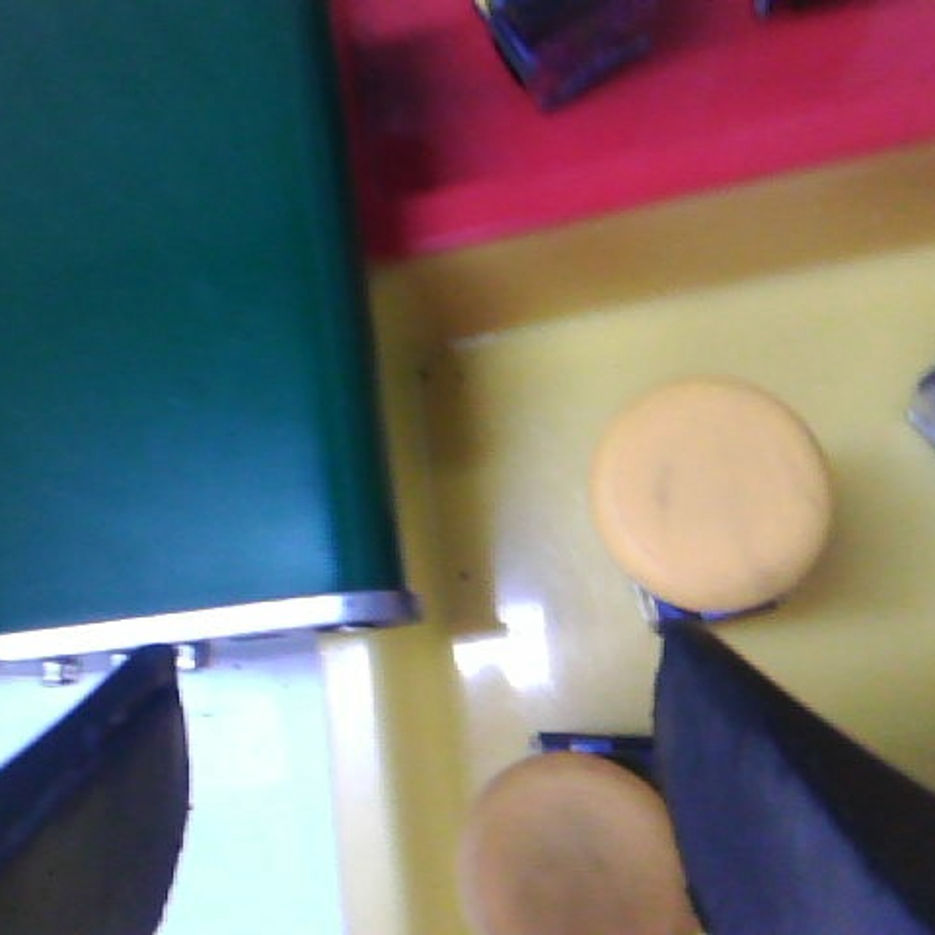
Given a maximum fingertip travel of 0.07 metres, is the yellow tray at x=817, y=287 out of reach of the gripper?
Yes

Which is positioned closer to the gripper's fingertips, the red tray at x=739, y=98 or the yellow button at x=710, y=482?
The yellow button

